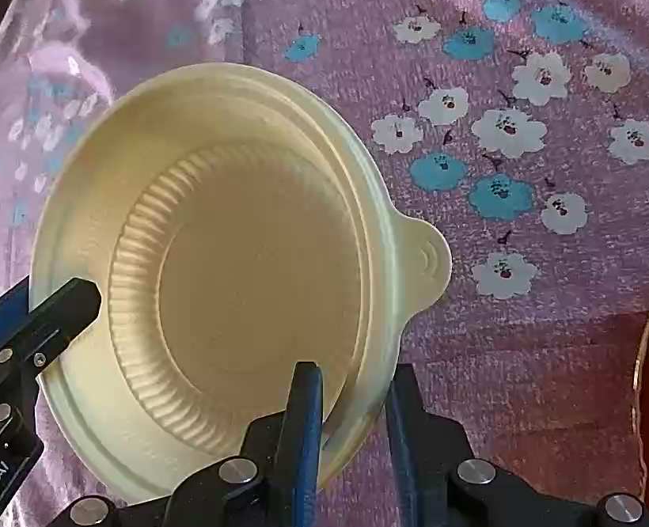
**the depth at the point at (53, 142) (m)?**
0.328 m

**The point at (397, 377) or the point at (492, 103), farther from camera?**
the point at (492, 103)

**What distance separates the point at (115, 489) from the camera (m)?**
0.149 m

